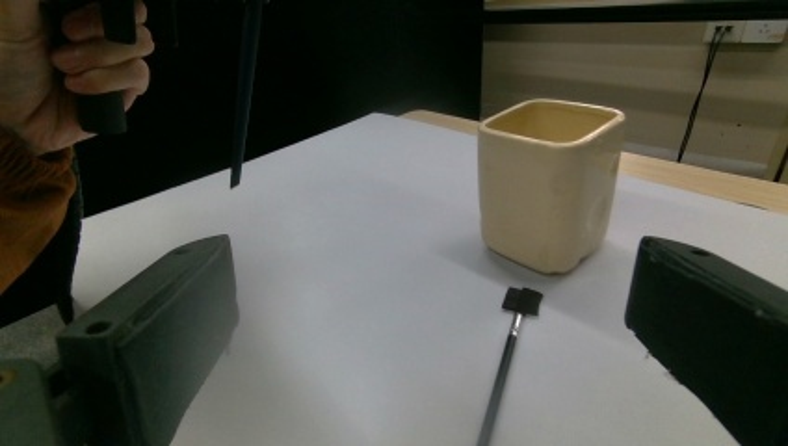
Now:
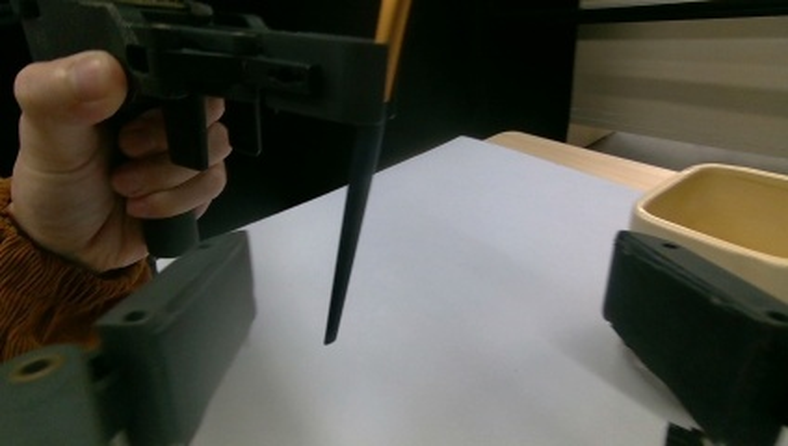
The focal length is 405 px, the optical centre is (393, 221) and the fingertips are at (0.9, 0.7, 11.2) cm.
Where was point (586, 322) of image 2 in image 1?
[466, 236]
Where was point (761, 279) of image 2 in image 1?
[549, 159]
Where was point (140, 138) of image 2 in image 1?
[80, 24]
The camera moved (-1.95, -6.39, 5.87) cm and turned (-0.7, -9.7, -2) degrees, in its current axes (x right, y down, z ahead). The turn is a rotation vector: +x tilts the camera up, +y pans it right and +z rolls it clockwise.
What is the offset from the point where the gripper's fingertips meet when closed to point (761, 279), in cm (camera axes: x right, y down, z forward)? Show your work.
In image 1: (549, 159)
Lens distortion: small
With the camera's turn undone = (549, 159) rotated by (0.7, 9.7, 2) degrees = (637, 156)
Shift in x = 637 - 761 = -124 px
Pixels from centre = 637 - 393 = 244 px
Depth = (focal length * move right - pixels from centre * move ahead) / shift = (405 * (-1.95) - 244 * 5.87) / (-124) = (-789.75 - 1432.28) / (-124) = -2222.03 / (-124) = 17.9 cm
Right of the camera = (x - centre x) * depth / focal length = (761 - 393) * 17.9 / 405 = 16.3 cm
Down from the camera = (y - centre y) * depth / focal length = (279 - 221) * 17.9 / 405 = 2.6 cm
Offset = (right, down, depth) - fingertips = (16.3, 2.6, 17.9) - (0.9, 0.7, 11.2) = (15.4, 1.9, 6.7) cm
Would closing now pinch that exact spot? no
